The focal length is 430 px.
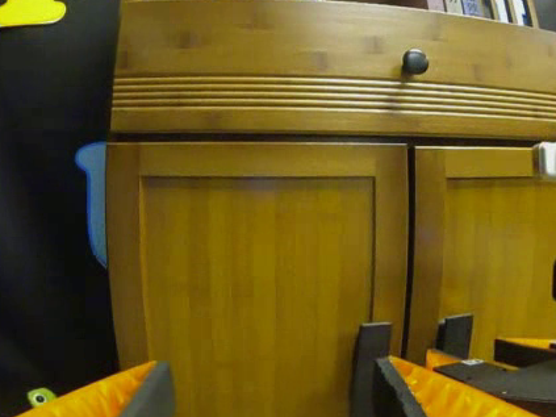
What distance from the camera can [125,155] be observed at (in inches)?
13.92

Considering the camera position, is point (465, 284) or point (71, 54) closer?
point (465, 284)

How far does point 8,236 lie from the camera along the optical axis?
0.74 meters

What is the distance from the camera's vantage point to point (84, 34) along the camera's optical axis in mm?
727

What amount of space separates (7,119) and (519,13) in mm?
1010

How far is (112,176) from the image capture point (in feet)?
1.17

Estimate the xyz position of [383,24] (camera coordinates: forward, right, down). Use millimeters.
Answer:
(365, 104, -201)

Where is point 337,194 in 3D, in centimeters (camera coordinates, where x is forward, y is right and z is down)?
(37.8, 5.4, -1.4)

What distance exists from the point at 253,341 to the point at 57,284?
0.57 metres

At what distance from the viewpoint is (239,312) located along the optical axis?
38.5cm

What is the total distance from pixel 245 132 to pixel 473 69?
0.796ft

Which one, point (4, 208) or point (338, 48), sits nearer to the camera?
point (338, 48)

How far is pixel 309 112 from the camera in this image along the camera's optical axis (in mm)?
363

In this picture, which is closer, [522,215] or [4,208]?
[522,215]

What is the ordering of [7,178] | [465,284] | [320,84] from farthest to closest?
[7,178] > [465,284] > [320,84]

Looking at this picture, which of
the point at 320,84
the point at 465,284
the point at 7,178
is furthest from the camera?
the point at 7,178

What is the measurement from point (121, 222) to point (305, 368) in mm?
239

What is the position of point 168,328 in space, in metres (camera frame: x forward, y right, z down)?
(0.379, -0.103, 0.131)

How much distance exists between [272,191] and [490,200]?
8.86 inches

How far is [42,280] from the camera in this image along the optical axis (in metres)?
0.76

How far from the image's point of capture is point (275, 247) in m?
0.38

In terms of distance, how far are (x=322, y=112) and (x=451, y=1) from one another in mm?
485

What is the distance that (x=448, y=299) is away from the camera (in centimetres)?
40.4
